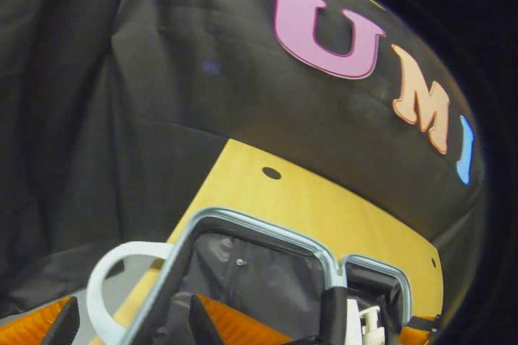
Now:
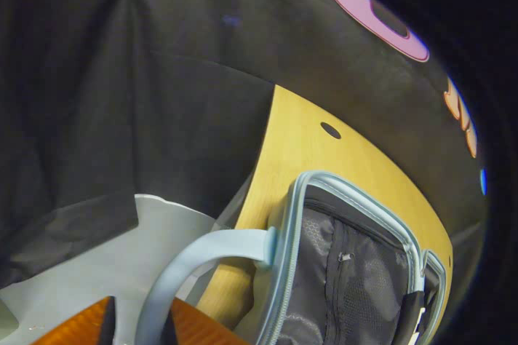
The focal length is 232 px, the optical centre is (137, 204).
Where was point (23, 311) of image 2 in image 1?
hidden
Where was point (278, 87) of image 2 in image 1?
[230, 141]
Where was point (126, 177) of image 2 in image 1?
[112, 230]
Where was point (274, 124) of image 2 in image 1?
[214, 174]
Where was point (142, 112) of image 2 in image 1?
[123, 171]
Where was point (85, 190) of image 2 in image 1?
[77, 237]
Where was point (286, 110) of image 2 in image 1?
[230, 160]
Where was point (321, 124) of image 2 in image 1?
[263, 168]
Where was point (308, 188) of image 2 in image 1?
[206, 218]
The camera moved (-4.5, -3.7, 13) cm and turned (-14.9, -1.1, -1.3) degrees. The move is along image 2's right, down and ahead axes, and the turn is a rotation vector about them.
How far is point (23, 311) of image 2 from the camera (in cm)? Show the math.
Match in image 1: hidden, so can't triangulate
Estimated depth ≈ 71.7 cm
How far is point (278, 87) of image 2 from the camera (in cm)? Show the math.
Match in image 1: (230, 141)
Lens distortion: too large to triangulate
Estimated depth ≈ 41.7 cm
